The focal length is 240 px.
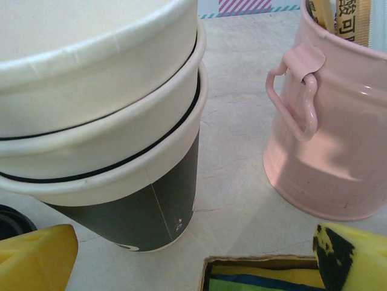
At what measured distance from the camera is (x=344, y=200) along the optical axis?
0.462ft

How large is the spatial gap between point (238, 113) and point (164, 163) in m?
0.166

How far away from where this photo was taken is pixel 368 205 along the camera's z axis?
143 millimetres

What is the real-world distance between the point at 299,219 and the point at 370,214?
0.045 metres

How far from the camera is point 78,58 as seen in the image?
1.64 inches

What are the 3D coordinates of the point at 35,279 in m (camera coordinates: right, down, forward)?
(-0.047, 0.040, 0.071)

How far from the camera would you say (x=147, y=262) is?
0.150 m

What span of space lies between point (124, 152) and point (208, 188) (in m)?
0.125

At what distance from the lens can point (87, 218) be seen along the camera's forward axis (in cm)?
8.9

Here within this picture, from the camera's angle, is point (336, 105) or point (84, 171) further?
point (336, 105)

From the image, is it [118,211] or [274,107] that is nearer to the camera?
[118,211]

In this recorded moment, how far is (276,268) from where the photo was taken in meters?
0.142

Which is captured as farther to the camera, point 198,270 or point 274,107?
point 274,107

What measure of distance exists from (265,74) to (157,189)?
0.734ft

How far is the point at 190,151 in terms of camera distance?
0.301 feet

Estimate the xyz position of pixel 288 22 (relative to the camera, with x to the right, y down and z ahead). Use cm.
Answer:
(14.1, -17.8, 33.8)

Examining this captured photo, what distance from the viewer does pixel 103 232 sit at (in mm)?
109
